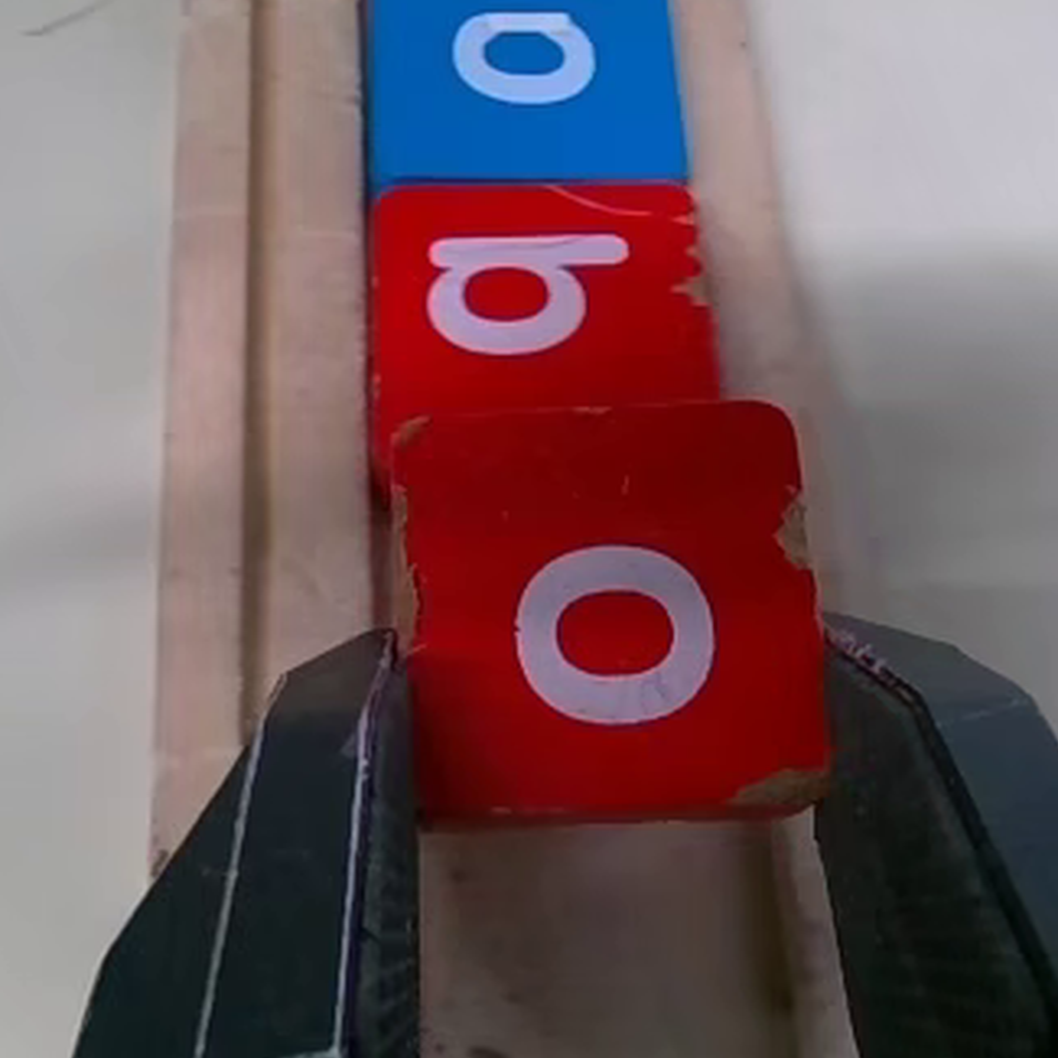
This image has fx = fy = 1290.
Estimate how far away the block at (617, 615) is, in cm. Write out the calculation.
True size ≈ 2.9 cm
Edges: (411, 627), (814, 604)
Size in the image = sqrt((814 - 411)^2 + (627 - 604)^2) = 404 px
Depth = focal length * true size / size in the image = 1290 * 2.9 / 404 = 9.3 cm
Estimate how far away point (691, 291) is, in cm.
11.8
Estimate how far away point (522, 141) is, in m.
0.124
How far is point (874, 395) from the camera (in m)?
0.121
